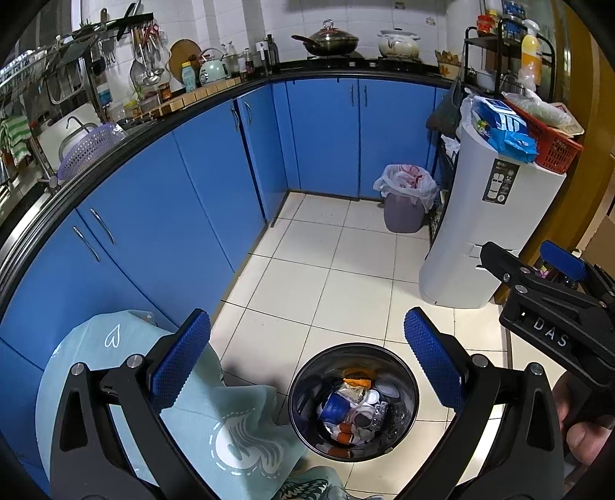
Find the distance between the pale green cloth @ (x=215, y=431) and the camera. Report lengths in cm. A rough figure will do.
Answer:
That's 19 cm.
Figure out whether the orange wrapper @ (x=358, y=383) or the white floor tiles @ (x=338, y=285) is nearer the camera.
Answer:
The orange wrapper is in front.
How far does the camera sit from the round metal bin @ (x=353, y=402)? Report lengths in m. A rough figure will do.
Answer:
The camera is 0.48 m from the round metal bin @ (x=353, y=402).
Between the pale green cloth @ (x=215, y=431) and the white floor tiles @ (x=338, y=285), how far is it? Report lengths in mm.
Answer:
That's roughly 867 mm.
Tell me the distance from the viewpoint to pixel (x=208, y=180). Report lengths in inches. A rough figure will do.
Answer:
About 31 in from the camera.
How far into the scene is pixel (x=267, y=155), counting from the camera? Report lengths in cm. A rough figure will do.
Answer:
114 cm.
